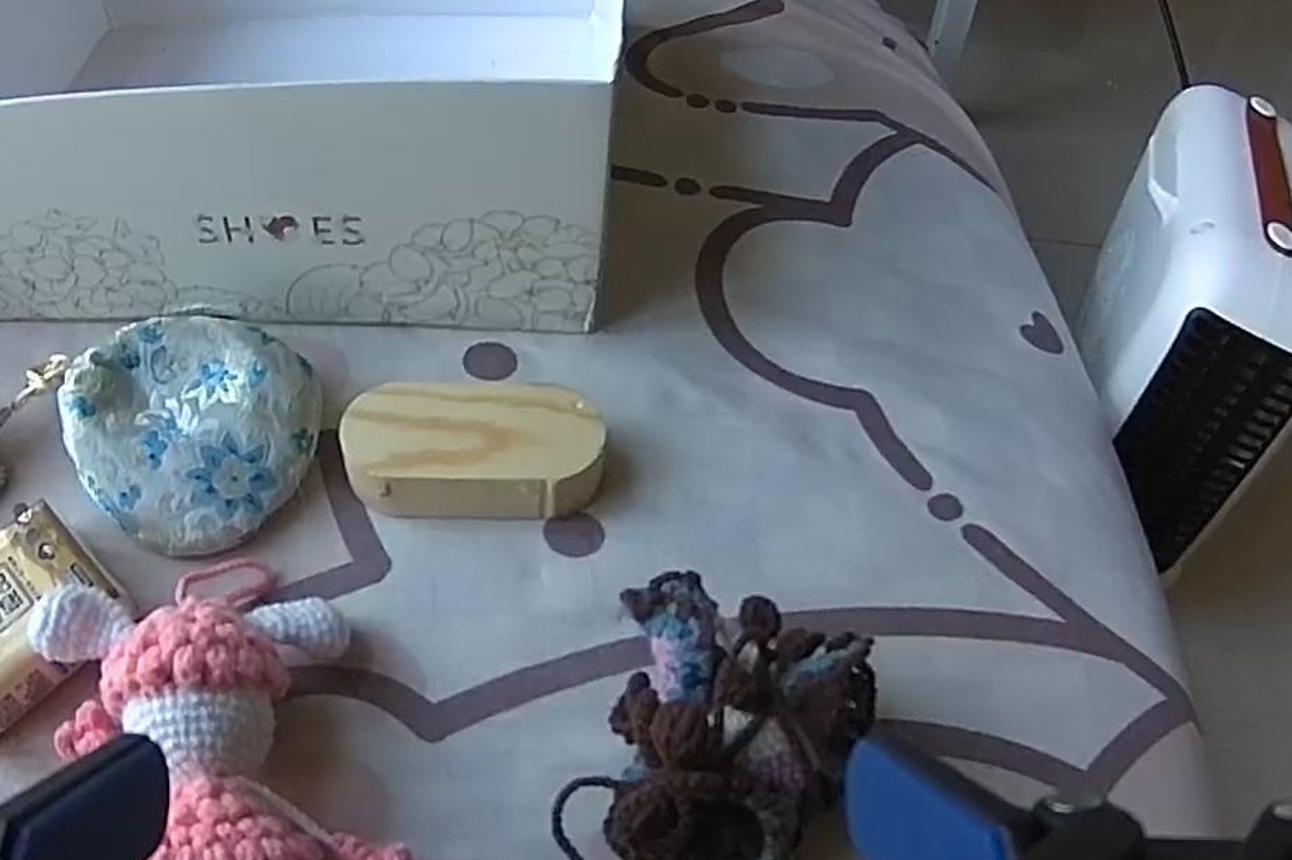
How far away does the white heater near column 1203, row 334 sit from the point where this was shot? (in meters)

The depth is 0.385 meters.

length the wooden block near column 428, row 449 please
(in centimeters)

It comes to about 8.9 centimeters.

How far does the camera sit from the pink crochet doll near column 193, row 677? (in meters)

Approximately 0.277 meters.

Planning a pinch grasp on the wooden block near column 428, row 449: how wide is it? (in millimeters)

48 millimeters

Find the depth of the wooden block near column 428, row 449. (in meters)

Maybe 0.356 meters.

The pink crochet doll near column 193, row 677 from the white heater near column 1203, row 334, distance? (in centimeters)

Straight line: 42.0 centimeters.

